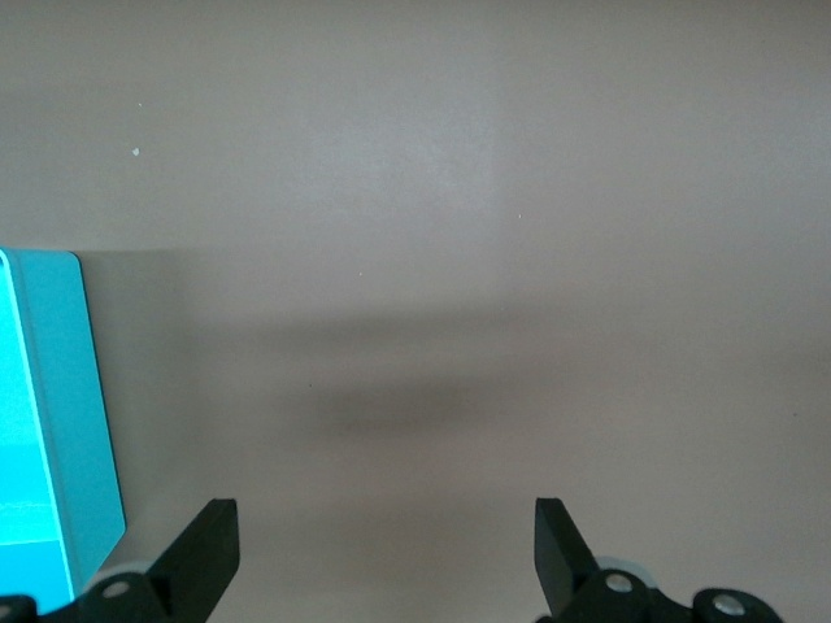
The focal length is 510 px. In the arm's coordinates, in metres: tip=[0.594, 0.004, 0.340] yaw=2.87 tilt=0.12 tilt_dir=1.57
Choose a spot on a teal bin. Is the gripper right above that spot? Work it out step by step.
Teal bin: at (61, 513)
Spot straight below the gripper: (398, 310)
Offset right in the image ≈ -0.288 m
Offset up in the image ≈ -0.149 m
Image right, in the arm's axes = (cos(yaw), sin(yaw)) = (cos(2.87), sin(2.87)) = (-0.963, 0.268)
Image up, in the arm's axes = (-sin(yaw), cos(yaw)) = (-0.268, -0.963)
Move = offset right × image right + offset up × image up = -0.288 × (-0.963, 0.268) + (-0.149) × (-0.268, -0.963) = (0.317, 0.066) m
Goal = tip + move = (0.594, 0.004) + (0.317, 0.066) = (0.911, 0.070) m
Distance to move = √(0.317² + 0.066²) = 0.324 m
Lined up (within 0.02 m)? 0.324 ≥ 0.02, so no
